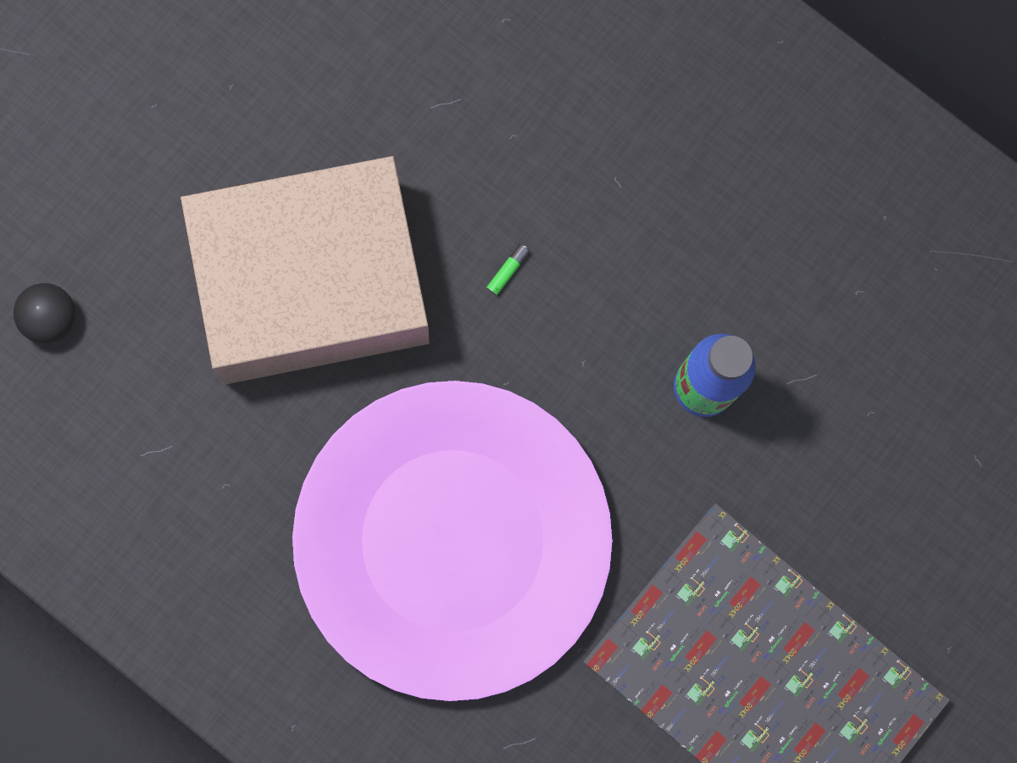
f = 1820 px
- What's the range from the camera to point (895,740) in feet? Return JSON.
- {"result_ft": 4.5}
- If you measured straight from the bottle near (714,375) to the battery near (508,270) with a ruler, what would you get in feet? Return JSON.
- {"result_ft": 0.7}
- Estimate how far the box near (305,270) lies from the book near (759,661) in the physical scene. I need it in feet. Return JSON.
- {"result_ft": 1.5}
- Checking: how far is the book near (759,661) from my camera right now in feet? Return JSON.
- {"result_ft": 4.5}
